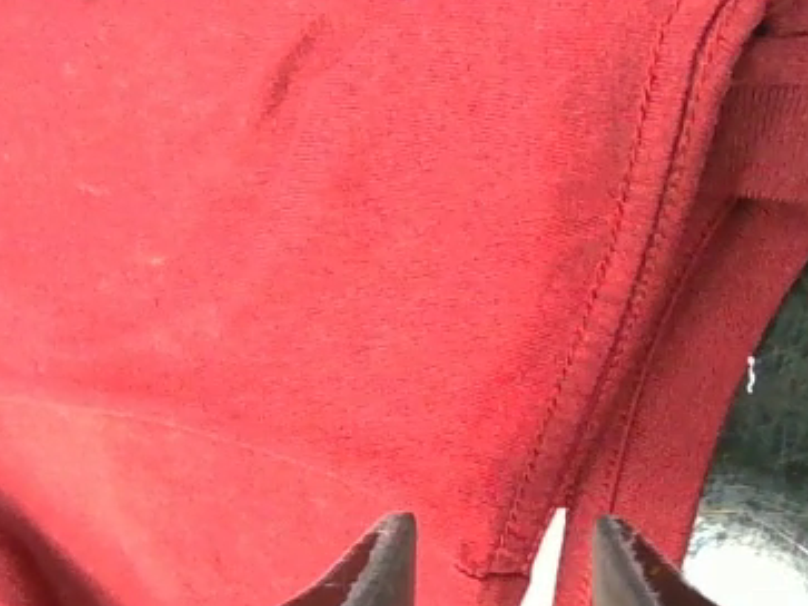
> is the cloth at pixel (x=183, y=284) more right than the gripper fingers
no
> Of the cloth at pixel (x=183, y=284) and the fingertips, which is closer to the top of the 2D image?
the cloth at pixel (x=183, y=284)
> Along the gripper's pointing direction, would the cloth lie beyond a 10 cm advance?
no
